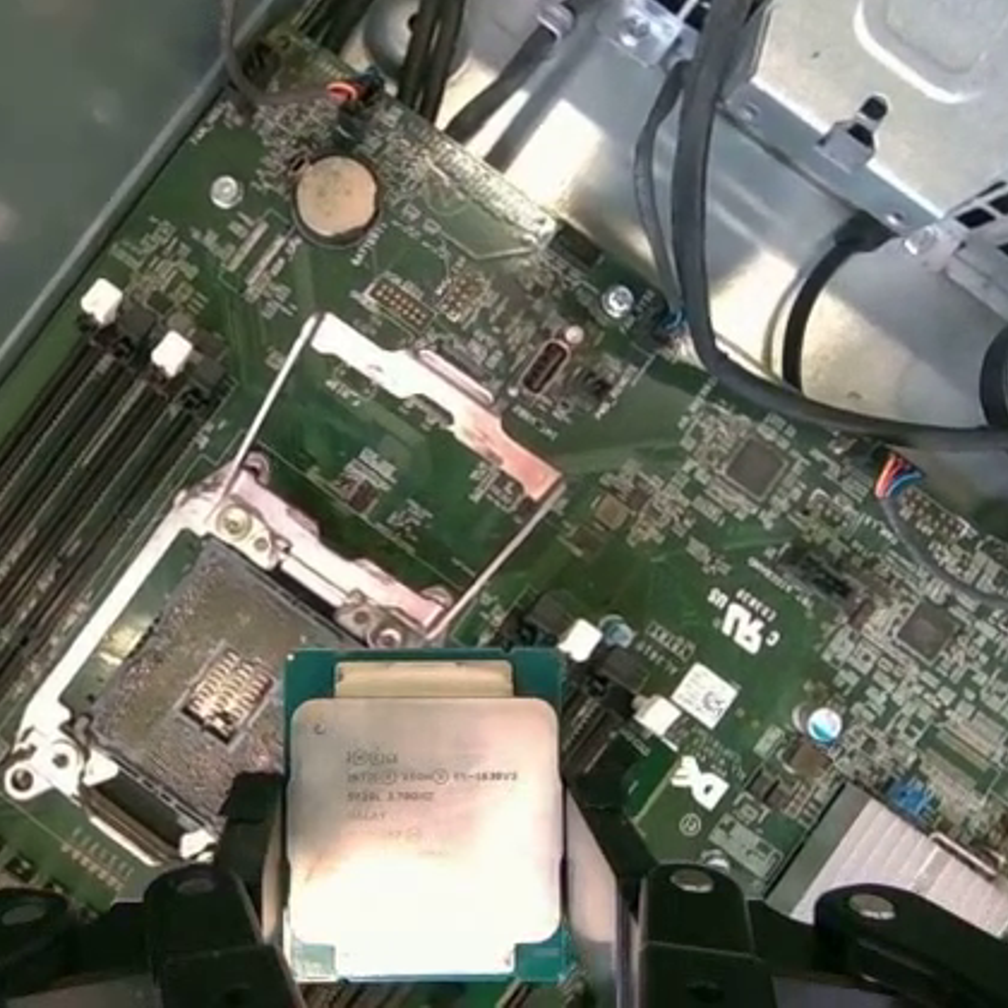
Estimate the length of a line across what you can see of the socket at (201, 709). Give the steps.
Actual span: about 5.6 cm
Edges: (149, 781), (286, 593)
Span in pixels = sqrt((286 - 149)^2 + (781 - 593)^2) = 233 px
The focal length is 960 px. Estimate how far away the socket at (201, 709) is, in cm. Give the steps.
Depth = focal length * actual span / span in pixels = 960 * 5.6 / 233 = 23.1 cm
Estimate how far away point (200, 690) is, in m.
0.231
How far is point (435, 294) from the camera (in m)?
0.237
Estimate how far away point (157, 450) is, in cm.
23.0
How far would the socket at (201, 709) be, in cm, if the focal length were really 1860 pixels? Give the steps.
Depth = focal length * actual span / span in pixels = 1860 * 5.6 / 233 = 44.7 cm
